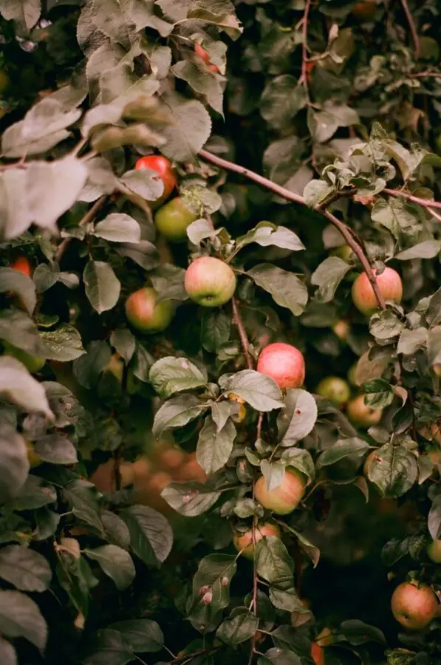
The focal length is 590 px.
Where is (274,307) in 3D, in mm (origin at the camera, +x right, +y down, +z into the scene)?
(102, -47, 1121)

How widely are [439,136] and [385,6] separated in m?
0.31

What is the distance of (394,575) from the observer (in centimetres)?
100

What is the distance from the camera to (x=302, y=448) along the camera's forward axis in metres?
0.87

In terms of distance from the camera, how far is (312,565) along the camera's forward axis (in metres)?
1.23

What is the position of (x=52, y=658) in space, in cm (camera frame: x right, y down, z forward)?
(-23, 45, 82)

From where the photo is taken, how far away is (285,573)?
79cm

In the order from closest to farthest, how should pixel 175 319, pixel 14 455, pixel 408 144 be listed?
pixel 14 455 → pixel 175 319 → pixel 408 144

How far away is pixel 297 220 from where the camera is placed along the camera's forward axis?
1178 millimetres

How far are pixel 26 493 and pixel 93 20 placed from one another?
63cm

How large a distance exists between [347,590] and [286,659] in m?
0.52

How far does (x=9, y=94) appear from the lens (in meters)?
1.09

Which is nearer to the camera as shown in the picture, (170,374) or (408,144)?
(170,374)

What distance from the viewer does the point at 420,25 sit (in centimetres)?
135

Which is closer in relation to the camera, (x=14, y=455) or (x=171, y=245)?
(x=14, y=455)

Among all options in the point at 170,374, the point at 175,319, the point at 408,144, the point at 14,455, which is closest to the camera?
the point at 14,455

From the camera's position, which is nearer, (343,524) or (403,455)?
(403,455)

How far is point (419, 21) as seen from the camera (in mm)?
1347

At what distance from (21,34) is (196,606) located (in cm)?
91

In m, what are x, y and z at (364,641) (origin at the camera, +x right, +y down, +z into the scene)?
(0.23, 0.50, 0.95)

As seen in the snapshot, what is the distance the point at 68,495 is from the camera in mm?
765

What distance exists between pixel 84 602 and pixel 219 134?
90 centimetres

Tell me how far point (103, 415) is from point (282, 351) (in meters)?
0.37
